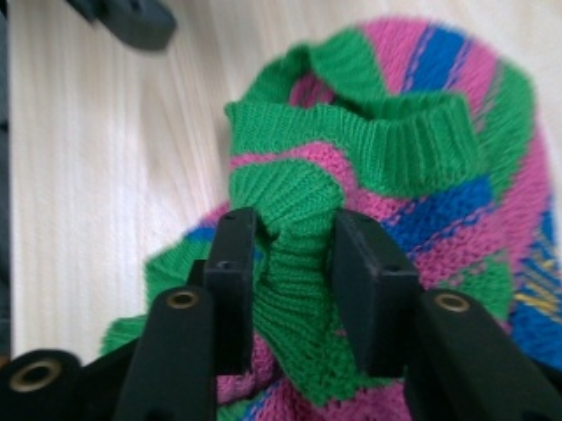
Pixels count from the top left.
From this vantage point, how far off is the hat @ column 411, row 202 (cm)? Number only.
10.7
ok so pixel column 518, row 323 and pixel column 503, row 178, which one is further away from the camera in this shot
pixel column 503, row 178
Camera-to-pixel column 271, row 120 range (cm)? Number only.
13.0
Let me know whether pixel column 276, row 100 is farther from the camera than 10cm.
yep
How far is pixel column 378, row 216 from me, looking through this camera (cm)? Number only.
11.2
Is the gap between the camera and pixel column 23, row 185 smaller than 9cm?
nope
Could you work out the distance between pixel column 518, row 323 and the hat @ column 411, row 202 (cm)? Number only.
4.0
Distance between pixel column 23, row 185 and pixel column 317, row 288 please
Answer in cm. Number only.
14.5
